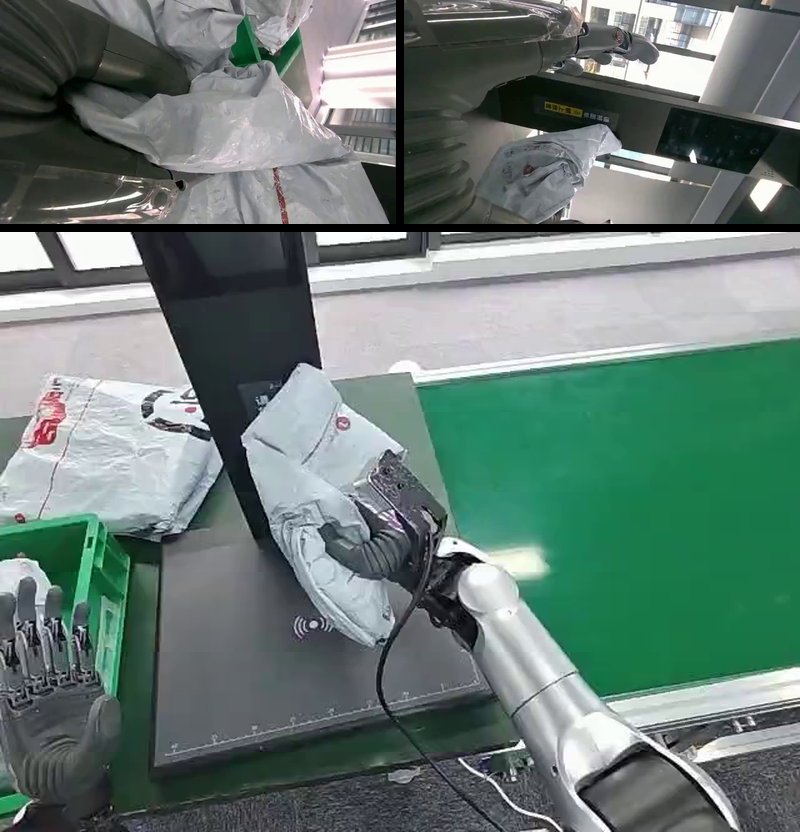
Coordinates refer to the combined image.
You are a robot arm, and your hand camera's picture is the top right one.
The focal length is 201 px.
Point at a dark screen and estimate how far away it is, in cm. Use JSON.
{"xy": [715, 140], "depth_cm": 45.1}
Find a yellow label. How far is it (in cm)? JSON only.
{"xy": [564, 108], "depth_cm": 48.3}
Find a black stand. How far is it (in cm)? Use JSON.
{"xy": [628, 117], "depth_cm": 46.6}
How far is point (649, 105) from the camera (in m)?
0.446
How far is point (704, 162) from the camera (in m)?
0.482
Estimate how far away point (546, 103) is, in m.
0.486
